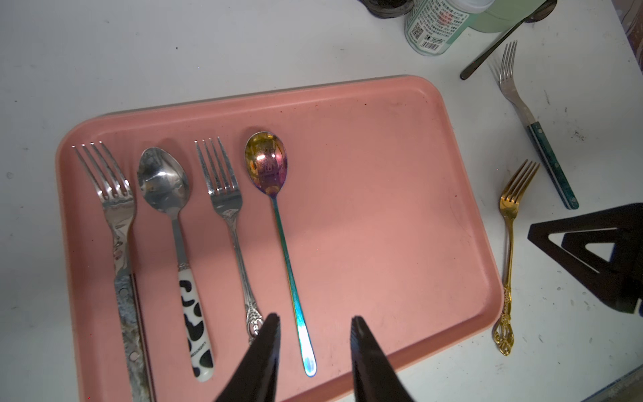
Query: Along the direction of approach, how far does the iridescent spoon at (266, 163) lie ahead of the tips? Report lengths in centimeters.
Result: 13.3
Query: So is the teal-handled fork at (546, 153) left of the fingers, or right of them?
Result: right
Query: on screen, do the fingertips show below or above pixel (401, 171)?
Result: below
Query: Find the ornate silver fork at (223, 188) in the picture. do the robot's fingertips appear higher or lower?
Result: lower
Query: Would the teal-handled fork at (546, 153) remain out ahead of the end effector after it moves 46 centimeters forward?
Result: no
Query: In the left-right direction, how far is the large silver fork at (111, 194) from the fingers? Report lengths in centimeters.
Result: left by 17.7
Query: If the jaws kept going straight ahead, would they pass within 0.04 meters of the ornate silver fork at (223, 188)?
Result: no
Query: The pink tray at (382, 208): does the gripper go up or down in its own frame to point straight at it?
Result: down
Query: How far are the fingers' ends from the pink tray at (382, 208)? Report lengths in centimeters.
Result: 16.7
